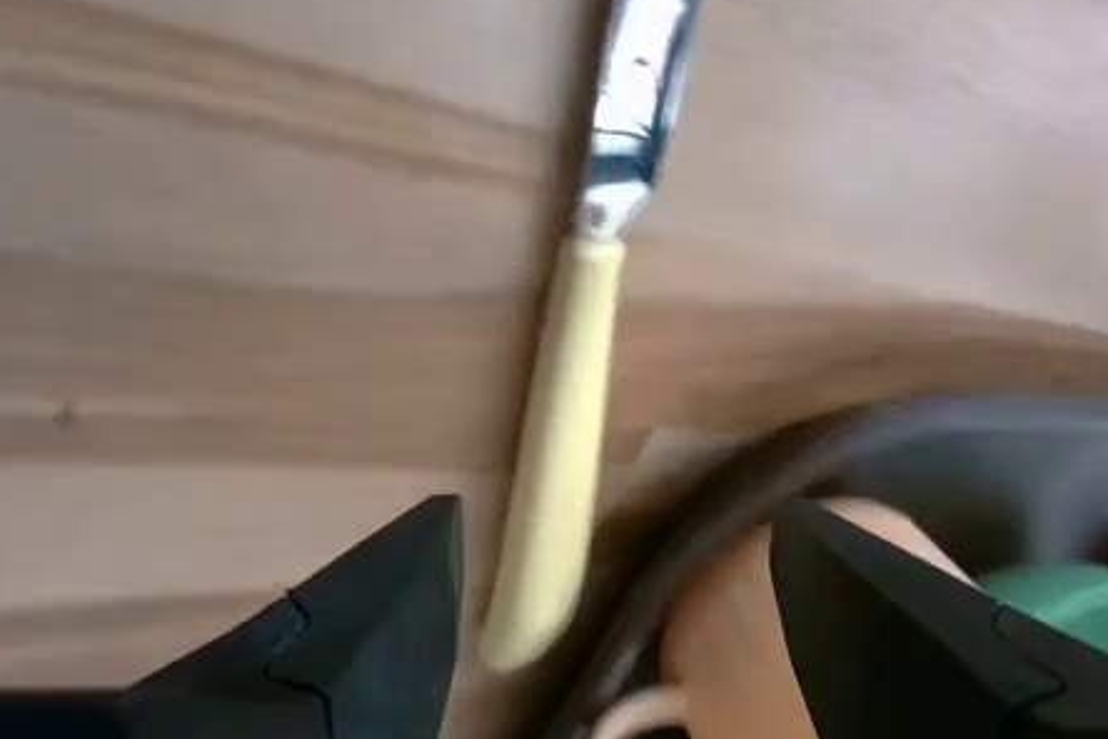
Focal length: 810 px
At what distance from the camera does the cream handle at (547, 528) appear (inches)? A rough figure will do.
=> ~6in.
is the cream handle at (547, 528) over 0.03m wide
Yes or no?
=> No.
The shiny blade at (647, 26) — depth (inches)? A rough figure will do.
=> ~4in.
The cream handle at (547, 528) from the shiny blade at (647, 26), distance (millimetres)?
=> ~93mm.
